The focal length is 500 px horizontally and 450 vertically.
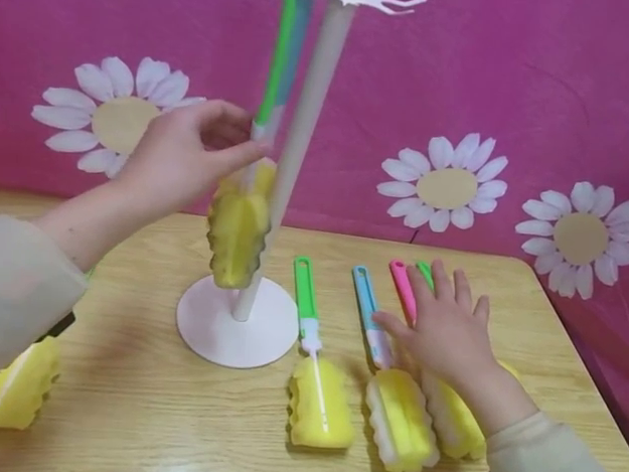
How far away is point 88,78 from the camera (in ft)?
1.627

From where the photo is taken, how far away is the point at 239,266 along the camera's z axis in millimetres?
415

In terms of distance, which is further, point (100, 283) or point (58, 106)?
point (100, 283)

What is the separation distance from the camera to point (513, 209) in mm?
714

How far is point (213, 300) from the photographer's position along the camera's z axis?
57.5cm

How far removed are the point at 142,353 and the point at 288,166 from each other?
0.890ft

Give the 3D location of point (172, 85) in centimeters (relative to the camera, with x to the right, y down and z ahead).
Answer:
(-15.2, -17.8, 52.7)

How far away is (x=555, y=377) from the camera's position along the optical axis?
625mm

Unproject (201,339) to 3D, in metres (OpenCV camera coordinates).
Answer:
(-0.119, 0.121, 0.538)

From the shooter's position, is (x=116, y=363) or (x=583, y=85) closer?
(x=116, y=363)

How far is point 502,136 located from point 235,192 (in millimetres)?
381

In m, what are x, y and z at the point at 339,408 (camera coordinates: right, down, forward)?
(0.024, 0.182, 0.493)

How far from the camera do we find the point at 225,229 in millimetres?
393

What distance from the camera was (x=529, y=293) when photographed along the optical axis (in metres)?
0.734

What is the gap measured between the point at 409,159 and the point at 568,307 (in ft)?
1.055

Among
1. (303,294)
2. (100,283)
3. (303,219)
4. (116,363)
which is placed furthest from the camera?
(303,219)

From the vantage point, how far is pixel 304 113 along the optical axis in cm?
36.9

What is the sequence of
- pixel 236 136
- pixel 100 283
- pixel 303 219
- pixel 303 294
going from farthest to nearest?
pixel 303 219
pixel 303 294
pixel 100 283
pixel 236 136

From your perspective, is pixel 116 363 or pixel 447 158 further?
pixel 447 158

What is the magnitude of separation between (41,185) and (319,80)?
0.429 metres

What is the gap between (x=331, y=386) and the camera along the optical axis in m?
0.509

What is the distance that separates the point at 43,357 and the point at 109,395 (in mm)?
73

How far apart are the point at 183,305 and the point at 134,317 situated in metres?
0.053
